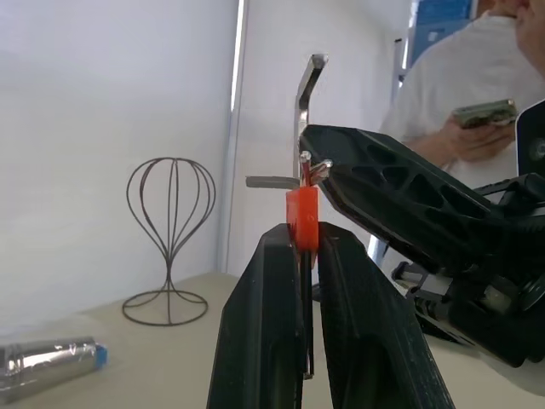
depth of the surface at (x=328, y=136) ... 4.0 in
the surface at (x=111, y=262) distance to camera ... 29.3 in
the surface at (x=490, y=304) distance to camera ... 4.0 in
